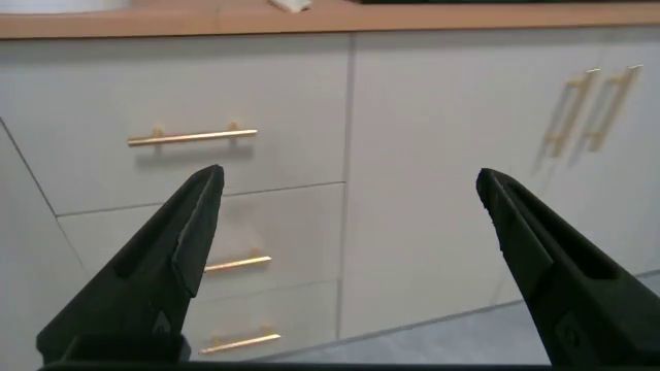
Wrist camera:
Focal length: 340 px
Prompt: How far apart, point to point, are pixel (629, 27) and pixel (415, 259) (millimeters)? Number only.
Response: 555

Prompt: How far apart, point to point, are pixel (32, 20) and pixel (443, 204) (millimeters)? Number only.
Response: 655

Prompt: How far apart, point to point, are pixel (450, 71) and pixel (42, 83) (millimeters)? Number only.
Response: 533

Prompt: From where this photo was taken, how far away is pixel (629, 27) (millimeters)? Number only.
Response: 561

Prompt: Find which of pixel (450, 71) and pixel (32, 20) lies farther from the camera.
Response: pixel (450, 71)

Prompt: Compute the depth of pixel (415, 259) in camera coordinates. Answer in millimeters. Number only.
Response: 727

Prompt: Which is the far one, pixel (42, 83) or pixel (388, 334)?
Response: pixel (388, 334)

